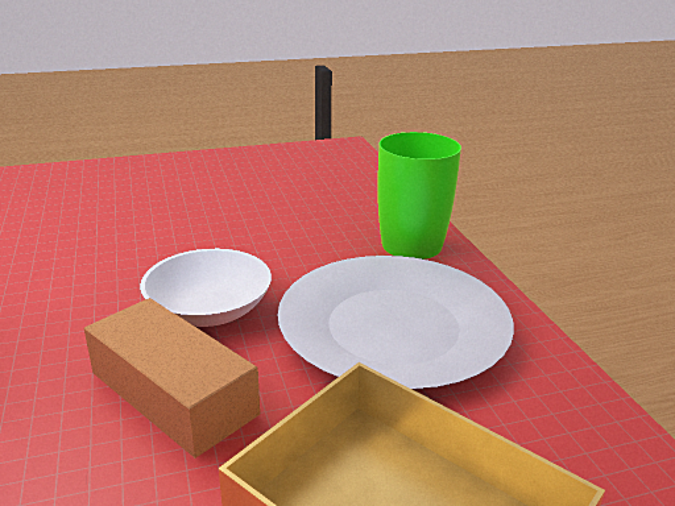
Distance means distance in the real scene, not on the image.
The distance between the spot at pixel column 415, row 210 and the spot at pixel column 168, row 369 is 251 millimetres.
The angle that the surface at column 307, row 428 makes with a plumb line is 0°.
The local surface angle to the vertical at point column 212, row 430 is 0°.
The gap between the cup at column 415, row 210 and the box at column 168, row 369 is 208 millimetres.
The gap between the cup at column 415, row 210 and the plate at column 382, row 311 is 20 millimetres.
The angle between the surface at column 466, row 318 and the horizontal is 26°.
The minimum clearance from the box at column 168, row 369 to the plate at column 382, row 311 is 43 millimetres.
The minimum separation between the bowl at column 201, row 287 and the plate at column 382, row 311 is 13 millimetres.
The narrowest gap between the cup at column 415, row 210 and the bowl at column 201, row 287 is 117 millimetres.
